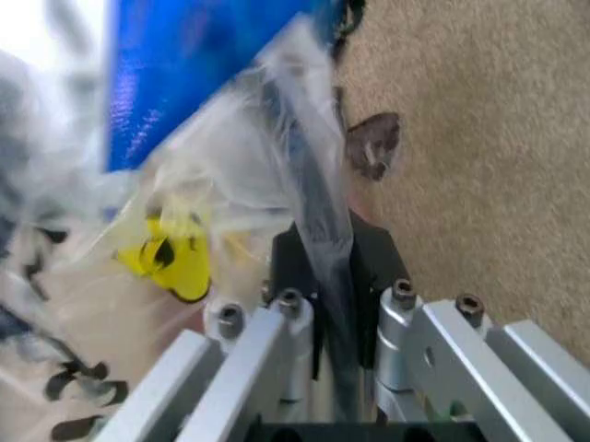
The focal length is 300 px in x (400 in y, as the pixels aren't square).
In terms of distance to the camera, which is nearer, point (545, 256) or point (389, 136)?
point (545, 256)

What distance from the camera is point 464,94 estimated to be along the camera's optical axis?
1.034 feet

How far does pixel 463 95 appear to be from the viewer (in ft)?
1.036

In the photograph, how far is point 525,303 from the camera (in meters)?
0.264

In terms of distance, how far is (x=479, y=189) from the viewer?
0.970 feet

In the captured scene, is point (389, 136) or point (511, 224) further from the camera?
point (389, 136)

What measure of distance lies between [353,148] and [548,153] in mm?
193

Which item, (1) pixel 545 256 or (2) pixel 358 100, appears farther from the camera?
(2) pixel 358 100

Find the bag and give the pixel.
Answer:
(313, 197)

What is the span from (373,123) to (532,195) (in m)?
0.172

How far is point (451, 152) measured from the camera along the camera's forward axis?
0.315m

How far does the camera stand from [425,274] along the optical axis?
0.313 metres

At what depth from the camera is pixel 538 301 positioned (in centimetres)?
25.9

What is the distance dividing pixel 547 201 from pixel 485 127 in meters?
0.076

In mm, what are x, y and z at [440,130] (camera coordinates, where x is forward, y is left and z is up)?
(324, -165, 77)

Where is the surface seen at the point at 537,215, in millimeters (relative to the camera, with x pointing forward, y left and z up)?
(268, -228, 5)

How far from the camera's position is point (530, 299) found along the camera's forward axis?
26.2cm

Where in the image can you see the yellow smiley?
(176,263)

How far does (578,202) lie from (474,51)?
0.489 feet
